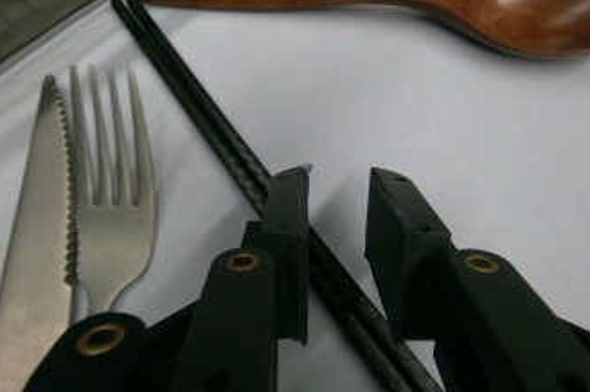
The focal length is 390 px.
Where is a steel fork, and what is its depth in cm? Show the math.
Location: (114, 202)
Edges: (73, 190), (154, 187)
Apparent size = √((154 - 73)² + (190 - 187)²) = 81 px
Real size ≈ 2.6 cm
Depth = focal length × real size / apparent size = 390 × 2.6 / 81 = 12.5 cm
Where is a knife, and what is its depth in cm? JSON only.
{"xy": [35, 301], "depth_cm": 10.9}
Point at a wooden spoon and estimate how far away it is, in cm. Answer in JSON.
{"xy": [545, 9], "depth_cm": 14.3}
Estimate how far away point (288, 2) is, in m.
0.149
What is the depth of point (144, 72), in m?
0.144
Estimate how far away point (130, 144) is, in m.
0.134
